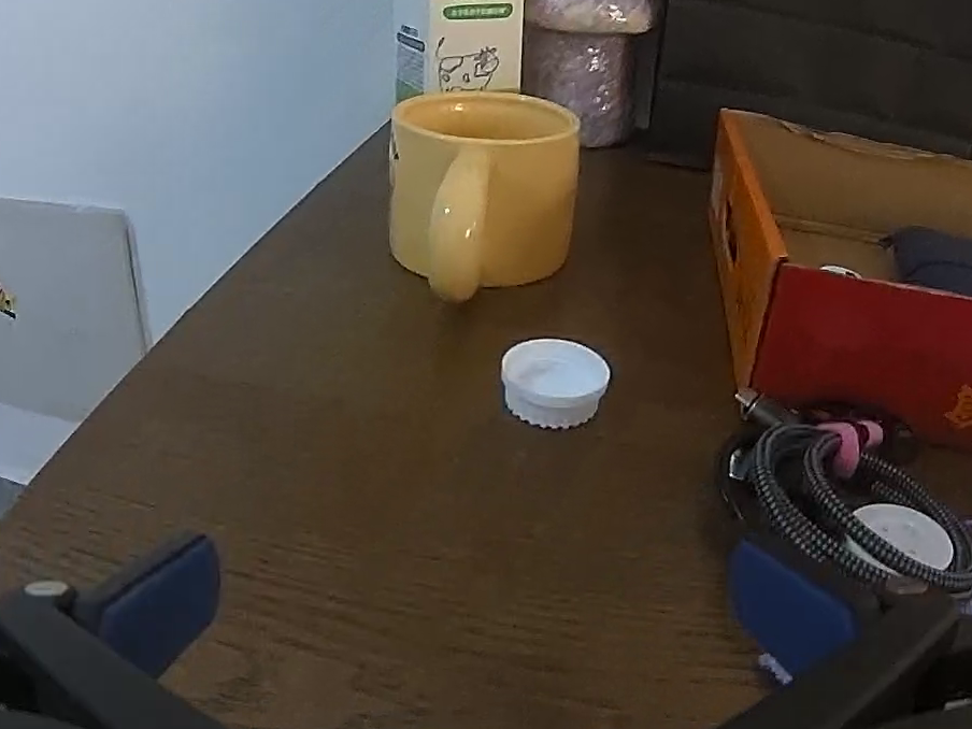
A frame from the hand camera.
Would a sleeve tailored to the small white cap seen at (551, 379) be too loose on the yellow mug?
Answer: No
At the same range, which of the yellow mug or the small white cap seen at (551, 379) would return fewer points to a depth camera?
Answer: The small white cap
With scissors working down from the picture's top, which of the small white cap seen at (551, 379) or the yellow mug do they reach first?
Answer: The yellow mug
